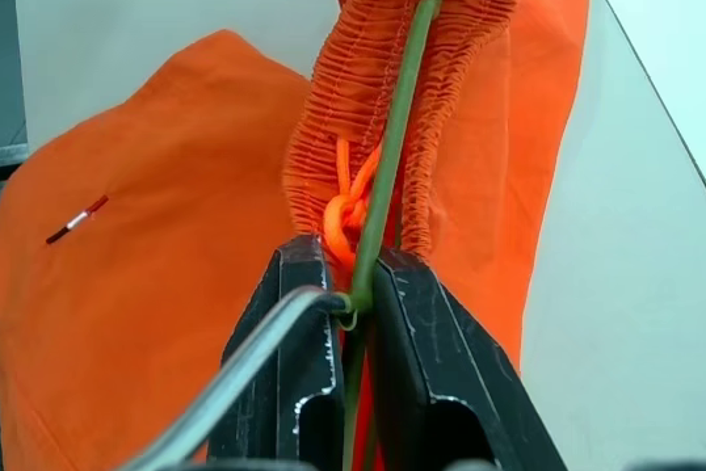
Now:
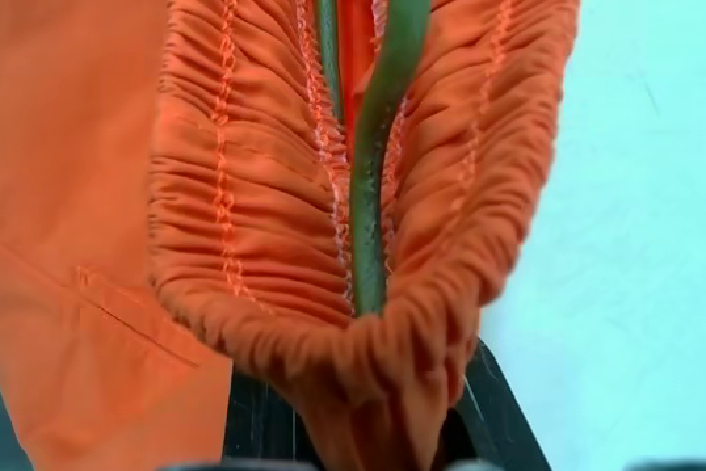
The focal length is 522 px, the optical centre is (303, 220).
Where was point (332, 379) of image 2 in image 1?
moved
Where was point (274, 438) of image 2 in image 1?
on the gripper
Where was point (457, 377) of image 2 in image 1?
on the gripper
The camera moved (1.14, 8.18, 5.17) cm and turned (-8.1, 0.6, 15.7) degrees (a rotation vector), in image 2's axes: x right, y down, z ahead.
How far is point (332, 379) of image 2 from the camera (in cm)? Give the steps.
Match in image 1: it moved, so can't triangulate
Depth: about 6.2 cm
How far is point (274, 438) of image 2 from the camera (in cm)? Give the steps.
Match in image 1: it moves with the camera, so can't triangulate
Depth: about 6.1 cm
